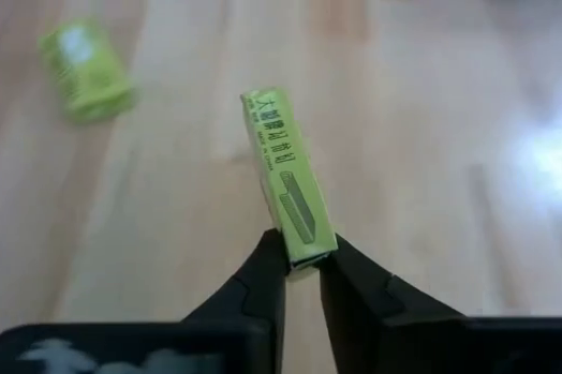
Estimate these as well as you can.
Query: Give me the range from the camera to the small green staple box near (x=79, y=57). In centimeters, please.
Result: Roughly 15.8 cm from the viewpoint.
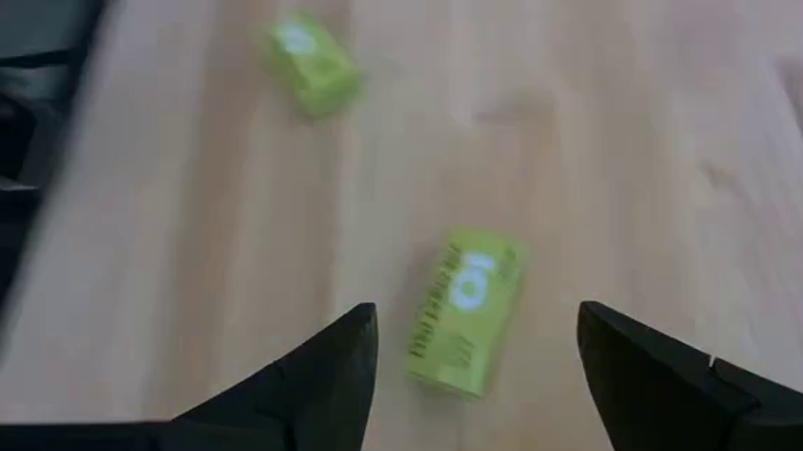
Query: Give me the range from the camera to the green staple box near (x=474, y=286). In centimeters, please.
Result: Roughly 15.0 cm from the viewpoint.
